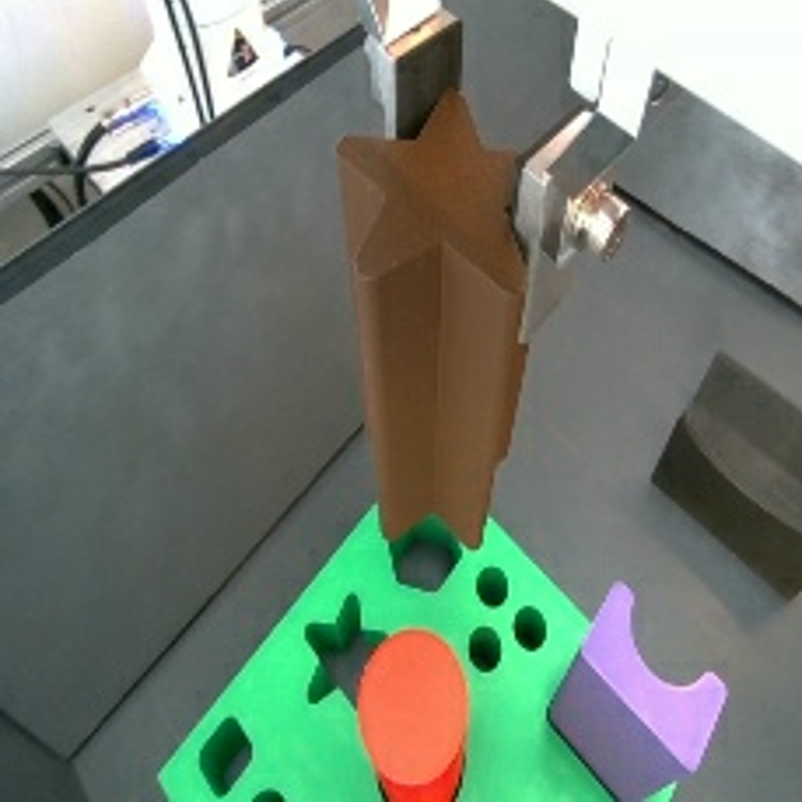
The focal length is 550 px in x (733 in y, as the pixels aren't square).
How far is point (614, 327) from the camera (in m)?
0.541
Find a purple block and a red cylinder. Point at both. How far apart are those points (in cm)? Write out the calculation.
Purple block: at (639, 733), depth ≈ 24.9 cm
Red cylinder: at (411, 695), depth ≈ 24.7 cm
Difference in the image plane ≈ 10.5 cm
Depth difference = 24.9 - 24.7 = 0.2 cm
Straight-line distance = sqrt(difference in the image plane^2 + depth difference^2) = sqrt(10.5^2 + 0.2^2) = 10.5 cm
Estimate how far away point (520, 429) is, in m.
0.488
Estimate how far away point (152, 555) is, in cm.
39.1
